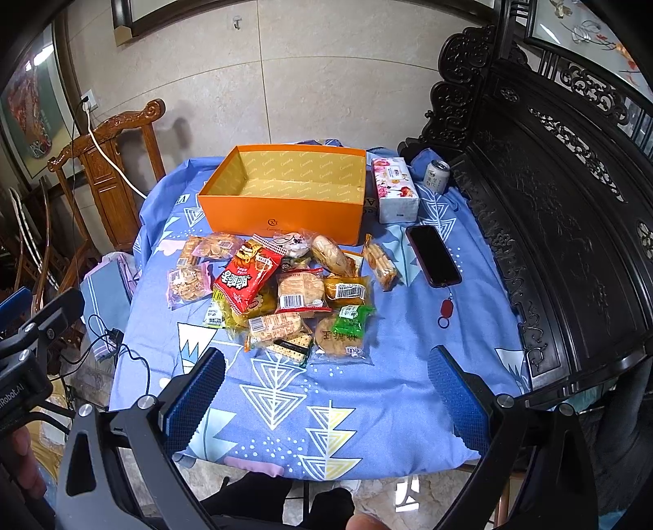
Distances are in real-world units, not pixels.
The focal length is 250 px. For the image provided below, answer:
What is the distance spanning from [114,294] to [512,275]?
1111mm

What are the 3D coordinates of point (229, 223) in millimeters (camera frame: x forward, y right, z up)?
(504, -212, 117)

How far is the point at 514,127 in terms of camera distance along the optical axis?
14.29 inches

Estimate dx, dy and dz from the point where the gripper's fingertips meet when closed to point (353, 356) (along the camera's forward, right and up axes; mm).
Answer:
(238, 37, -82)

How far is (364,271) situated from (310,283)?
0.125m

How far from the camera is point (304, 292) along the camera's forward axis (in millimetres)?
396

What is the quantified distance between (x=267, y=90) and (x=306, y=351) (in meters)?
0.658

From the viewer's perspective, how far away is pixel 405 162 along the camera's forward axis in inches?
24.91

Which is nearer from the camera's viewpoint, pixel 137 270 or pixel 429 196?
pixel 429 196

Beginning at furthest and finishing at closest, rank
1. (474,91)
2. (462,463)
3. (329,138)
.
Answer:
(329,138)
(474,91)
(462,463)

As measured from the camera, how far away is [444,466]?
0.939 feet

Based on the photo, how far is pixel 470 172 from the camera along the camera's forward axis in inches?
21.63

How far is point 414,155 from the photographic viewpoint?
61.0 cm

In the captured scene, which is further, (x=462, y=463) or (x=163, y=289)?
(x=163, y=289)

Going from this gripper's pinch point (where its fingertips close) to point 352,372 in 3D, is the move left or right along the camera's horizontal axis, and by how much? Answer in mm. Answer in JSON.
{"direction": "right", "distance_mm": 37}

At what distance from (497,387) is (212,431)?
48.5cm

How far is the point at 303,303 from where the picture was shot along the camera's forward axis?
37.8cm

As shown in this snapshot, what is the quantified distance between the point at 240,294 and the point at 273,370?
0.423 feet

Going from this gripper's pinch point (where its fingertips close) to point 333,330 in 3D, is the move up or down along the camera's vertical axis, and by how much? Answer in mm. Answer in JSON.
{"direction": "down", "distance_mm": 45}

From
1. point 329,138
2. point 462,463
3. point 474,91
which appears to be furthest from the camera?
point 329,138

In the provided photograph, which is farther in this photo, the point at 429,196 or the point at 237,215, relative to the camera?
the point at 429,196

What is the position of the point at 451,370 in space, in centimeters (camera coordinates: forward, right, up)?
(9.0, 5.1, -3.8)

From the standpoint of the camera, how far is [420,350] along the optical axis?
1.292 feet

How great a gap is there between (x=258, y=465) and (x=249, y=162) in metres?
0.676

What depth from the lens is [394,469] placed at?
293 mm

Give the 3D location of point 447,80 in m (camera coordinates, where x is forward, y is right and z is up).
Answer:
(0.416, 0.288, 0.479)

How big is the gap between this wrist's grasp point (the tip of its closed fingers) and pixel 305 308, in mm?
251
